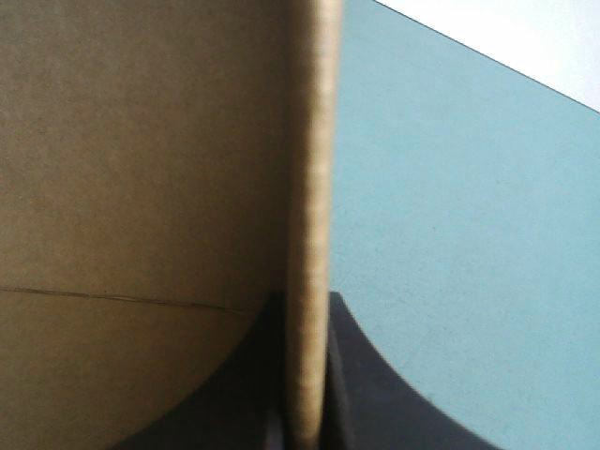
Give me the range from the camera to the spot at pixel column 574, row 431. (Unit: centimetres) 39.5 centimetres
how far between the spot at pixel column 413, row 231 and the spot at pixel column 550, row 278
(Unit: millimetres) 139 millimetres
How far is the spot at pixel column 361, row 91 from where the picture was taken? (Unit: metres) 0.455 metres
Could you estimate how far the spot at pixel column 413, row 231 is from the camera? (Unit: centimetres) 42.1 centimetres
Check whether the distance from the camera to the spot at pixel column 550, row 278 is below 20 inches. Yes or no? Yes
